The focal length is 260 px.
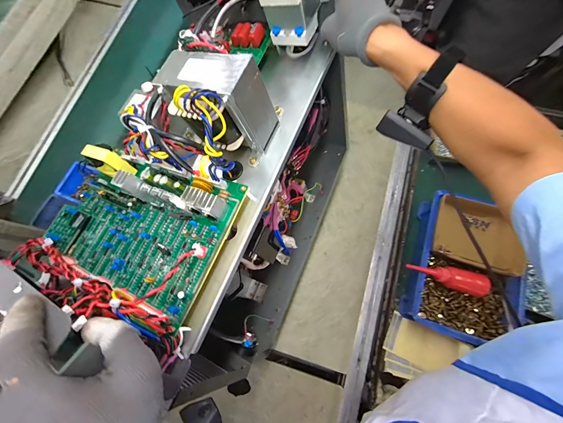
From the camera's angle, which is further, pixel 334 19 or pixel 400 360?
pixel 400 360

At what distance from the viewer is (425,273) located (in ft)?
1.775

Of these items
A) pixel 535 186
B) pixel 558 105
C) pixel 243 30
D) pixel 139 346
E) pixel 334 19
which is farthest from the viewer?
pixel 558 105

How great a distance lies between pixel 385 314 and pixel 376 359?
0.099 meters

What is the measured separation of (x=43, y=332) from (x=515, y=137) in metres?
0.425

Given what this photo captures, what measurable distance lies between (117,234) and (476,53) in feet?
3.153

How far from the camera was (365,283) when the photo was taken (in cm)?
64.2

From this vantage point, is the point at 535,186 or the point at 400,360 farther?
the point at 400,360

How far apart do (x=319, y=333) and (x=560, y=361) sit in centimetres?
47.4

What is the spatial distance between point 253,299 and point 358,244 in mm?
295

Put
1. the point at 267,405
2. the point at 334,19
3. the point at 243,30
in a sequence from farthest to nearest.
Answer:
the point at 267,405 > the point at 243,30 > the point at 334,19

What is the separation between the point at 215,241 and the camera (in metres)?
0.293

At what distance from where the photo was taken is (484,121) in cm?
26.9

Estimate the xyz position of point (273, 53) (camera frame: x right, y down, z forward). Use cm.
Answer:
(-1.3, -26.0, 43.3)

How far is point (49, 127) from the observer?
0.773 metres

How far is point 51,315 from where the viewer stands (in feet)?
0.587

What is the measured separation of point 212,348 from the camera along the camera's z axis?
1.503 feet

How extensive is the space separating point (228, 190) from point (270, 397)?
490 mm

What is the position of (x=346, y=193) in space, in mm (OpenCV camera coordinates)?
(170, -47, 694)

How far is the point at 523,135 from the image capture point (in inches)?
10.26

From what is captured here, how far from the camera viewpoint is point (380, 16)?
1.008ft

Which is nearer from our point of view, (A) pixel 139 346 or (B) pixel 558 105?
(A) pixel 139 346

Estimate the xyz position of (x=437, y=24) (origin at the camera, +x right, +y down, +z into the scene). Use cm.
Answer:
(43.0, -51.5, 72.6)
